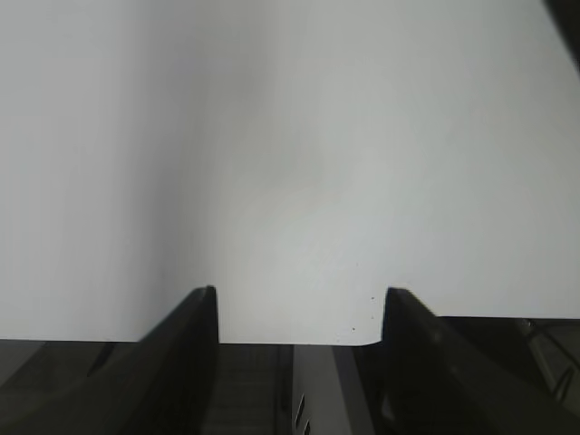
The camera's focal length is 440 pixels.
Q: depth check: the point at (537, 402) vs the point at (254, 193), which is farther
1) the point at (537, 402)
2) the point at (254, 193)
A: 2) the point at (254, 193)
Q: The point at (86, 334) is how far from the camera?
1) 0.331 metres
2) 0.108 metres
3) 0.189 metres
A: 1) 0.331 metres
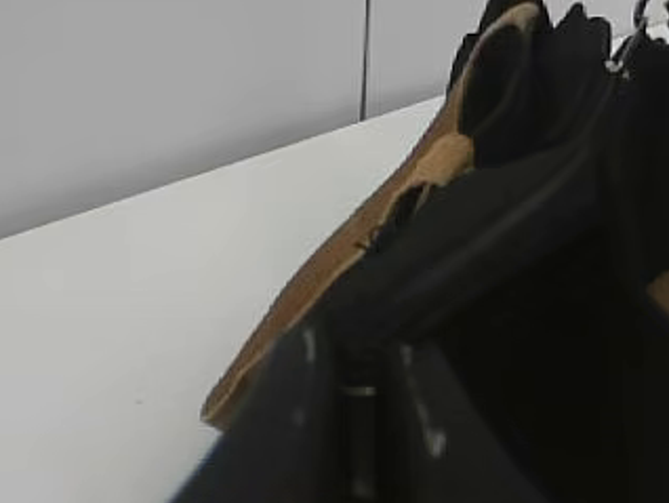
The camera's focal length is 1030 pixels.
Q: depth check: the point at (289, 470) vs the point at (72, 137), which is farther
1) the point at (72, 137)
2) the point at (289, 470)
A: 1) the point at (72, 137)
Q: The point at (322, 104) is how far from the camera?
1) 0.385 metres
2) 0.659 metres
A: 2) 0.659 metres
